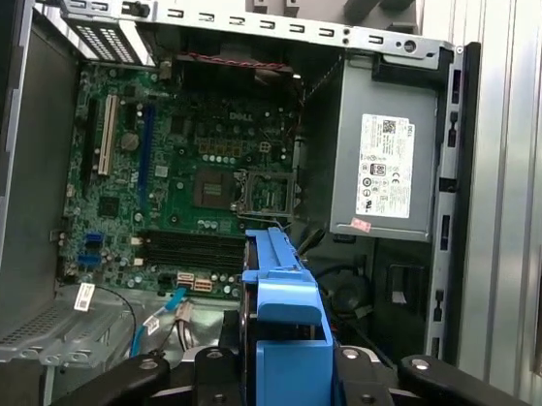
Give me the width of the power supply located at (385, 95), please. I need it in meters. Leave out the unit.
0.077
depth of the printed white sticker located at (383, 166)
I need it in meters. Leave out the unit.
0.294
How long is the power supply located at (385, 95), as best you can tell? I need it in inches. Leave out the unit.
4.6
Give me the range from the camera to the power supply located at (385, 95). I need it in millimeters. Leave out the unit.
297
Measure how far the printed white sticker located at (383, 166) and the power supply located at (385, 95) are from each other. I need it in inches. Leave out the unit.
2.2
